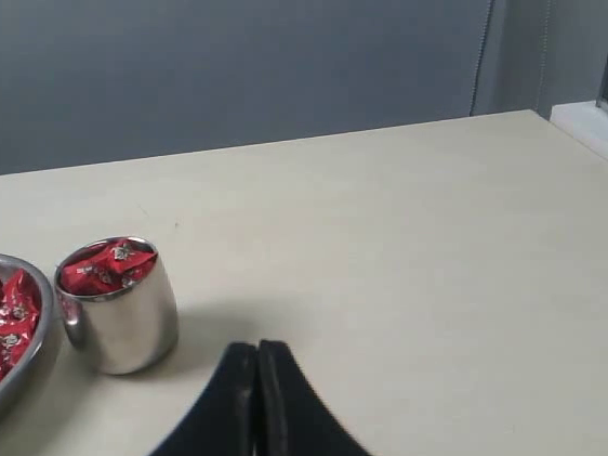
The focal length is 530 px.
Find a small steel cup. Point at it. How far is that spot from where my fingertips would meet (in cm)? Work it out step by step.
Where the fingertips would meet: at (257, 378), depth ≈ 12.0 cm
Small steel cup: at (123, 329), depth ≈ 33.9 cm
Forward = object depth − fingertip depth = 33.9 − 12.0 = 21.9 cm
Right of the fingertips ≈ -8.6 cm
Down from the fingertips ≈ 2.7 cm
Distance = √(forward² + right² + down²) = √(21.9² + (-8.6)² + 2.7²) = 23.7 cm
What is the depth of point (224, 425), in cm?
8.2
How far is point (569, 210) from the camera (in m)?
0.479
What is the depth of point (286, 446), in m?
0.076
